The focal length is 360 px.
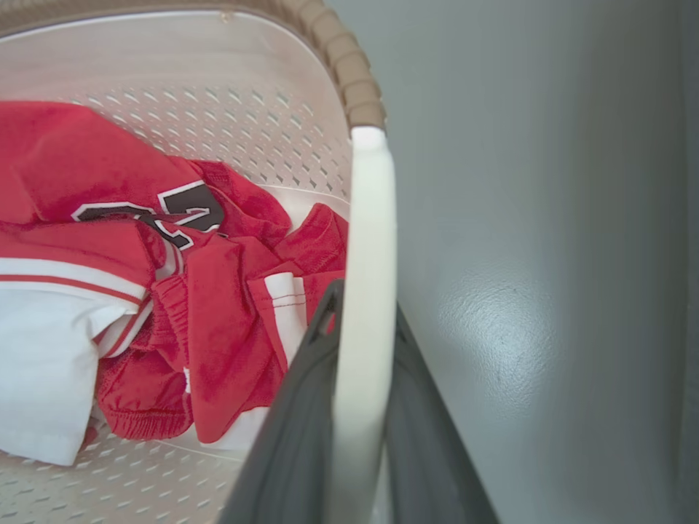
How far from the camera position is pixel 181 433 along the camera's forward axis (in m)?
0.227

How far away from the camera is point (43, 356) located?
7.44 inches

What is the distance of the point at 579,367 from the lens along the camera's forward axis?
0.774 ft

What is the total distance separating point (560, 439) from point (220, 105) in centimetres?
29.1

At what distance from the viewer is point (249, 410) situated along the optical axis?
21.7cm

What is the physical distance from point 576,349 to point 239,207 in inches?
9.68

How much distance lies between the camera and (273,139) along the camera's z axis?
8.01 inches

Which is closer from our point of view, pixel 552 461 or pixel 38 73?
pixel 38 73

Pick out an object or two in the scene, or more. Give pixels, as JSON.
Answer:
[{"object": "handle", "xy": [368, 219]}]

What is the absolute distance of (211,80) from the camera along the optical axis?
6.42 inches

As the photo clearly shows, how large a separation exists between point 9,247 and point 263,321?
14.5cm

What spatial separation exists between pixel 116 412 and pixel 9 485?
0.060m

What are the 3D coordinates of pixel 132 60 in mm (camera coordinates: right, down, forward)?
(-96, -90, 154)

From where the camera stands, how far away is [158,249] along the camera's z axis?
217 millimetres

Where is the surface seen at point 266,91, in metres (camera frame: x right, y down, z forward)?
(-0.038, -0.079, 0.164)

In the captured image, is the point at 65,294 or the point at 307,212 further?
the point at 307,212

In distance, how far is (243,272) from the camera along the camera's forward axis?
0.213m
